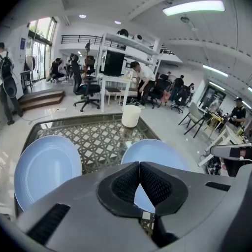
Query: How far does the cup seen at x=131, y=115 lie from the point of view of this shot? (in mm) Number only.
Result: 338
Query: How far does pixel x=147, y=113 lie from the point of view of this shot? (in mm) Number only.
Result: 2025
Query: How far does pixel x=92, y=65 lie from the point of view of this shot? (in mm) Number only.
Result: 2801
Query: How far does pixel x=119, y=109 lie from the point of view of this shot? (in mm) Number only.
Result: 1902
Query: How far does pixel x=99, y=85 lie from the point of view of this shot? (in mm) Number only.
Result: 1582
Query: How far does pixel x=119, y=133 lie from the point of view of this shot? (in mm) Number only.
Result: 354
